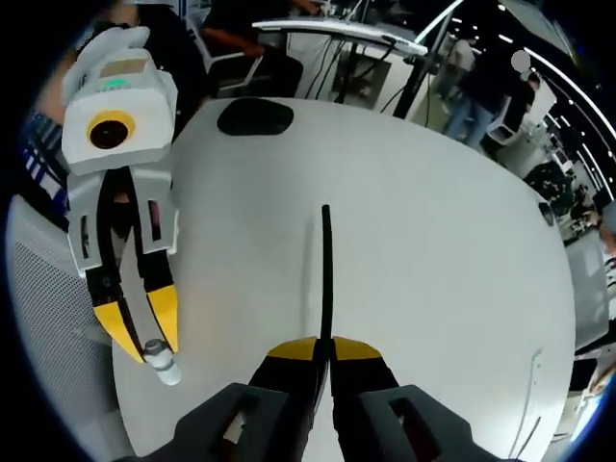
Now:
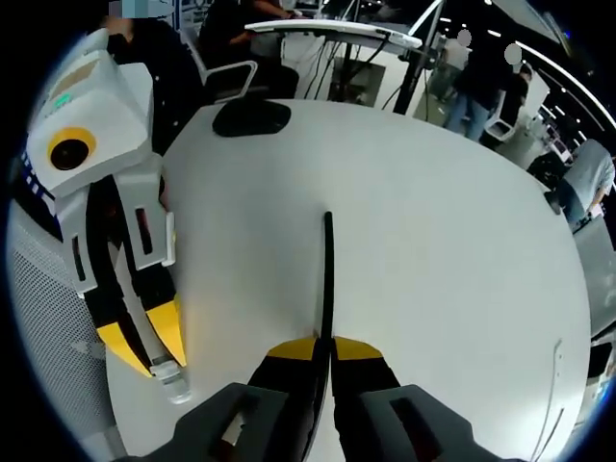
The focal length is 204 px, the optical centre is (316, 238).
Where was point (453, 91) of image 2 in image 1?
[458, 92]
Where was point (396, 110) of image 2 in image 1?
[396, 112]
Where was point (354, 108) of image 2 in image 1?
[356, 111]
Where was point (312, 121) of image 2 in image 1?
[314, 123]
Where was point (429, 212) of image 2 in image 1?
[419, 219]
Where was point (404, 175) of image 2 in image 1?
[398, 182]
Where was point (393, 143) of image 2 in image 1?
[390, 149]
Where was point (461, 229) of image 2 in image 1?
[448, 237]
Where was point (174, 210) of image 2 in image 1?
[180, 206]
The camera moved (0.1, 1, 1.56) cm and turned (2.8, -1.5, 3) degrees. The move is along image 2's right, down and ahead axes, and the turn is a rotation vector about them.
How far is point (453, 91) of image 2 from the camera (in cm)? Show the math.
Same point in image 1: (458, 92)
Lens distortion: too large to triangulate
Depth by eye ≈ 231.2 cm
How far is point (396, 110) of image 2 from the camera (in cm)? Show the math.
Same point in image 1: (396, 112)
Lens distortion: too large to triangulate
Depth by eye ≈ 41.4 cm
